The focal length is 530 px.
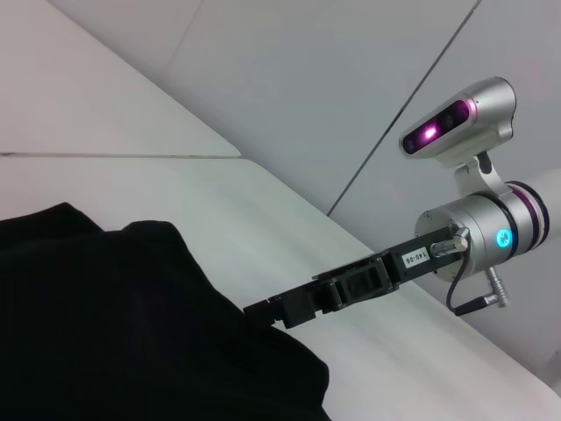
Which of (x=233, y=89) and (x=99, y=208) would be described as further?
(x=233, y=89)

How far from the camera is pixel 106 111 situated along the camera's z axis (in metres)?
0.656

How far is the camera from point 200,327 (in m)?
0.369

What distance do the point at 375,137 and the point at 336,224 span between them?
0.148 meters

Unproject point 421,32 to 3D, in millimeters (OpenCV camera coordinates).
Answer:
(211, -262, 775)

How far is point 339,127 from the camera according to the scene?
836 mm

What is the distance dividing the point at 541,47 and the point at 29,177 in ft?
2.163

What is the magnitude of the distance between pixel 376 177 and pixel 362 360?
0.399 metres

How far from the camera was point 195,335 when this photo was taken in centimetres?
36.0

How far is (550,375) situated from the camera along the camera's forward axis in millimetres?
779

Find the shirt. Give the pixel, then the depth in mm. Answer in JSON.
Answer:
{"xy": [131, 333], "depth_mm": 327}

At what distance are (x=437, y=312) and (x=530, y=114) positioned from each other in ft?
0.991

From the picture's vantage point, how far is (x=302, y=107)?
0.852 meters

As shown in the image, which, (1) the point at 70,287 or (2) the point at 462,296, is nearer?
(1) the point at 70,287

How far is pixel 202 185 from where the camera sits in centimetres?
63.8

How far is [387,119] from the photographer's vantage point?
0.810 m

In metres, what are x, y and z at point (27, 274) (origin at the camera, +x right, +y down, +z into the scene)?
(-0.146, 0.036, 0.318)

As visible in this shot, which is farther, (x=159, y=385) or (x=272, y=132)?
(x=272, y=132)
